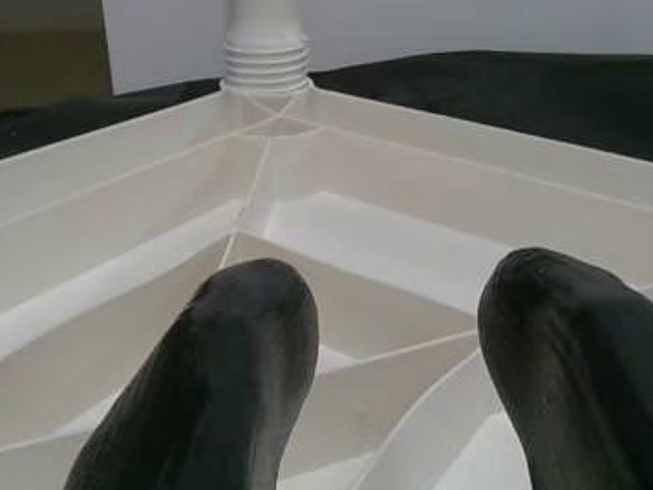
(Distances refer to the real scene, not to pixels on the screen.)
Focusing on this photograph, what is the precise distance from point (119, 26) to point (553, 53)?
0.300 metres

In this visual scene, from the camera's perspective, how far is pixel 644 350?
6.8 centimetres

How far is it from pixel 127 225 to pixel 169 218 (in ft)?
0.077

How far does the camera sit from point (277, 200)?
37.2cm

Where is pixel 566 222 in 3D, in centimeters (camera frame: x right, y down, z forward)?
(10.2, -1.0, 31.1)

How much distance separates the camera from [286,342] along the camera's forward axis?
0.284 feet

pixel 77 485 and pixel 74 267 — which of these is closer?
pixel 77 485

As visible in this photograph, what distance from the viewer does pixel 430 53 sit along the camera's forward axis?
20.21 inches

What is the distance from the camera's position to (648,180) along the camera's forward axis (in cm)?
31.3

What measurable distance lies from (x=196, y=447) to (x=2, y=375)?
0.194 metres

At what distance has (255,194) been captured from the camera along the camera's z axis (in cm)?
35.4

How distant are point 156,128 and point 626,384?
35.1 cm

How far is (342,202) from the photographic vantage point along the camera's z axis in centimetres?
37.7

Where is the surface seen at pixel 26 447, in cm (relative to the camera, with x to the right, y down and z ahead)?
(-7.2, 4.9, 17.9)

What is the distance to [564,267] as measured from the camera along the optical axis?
8.6 centimetres

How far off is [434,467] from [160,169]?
0.202 metres

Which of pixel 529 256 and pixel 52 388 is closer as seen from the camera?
pixel 529 256

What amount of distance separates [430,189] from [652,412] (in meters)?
0.296

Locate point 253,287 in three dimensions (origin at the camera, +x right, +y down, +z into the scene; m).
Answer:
(-0.009, 0.005, 0.089)

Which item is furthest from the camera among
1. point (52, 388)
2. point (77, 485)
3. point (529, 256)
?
point (52, 388)

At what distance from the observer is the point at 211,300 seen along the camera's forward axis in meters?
0.085

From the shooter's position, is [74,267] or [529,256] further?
[74,267]

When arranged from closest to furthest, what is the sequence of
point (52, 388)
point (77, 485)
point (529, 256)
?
point (77, 485) → point (529, 256) → point (52, 388)
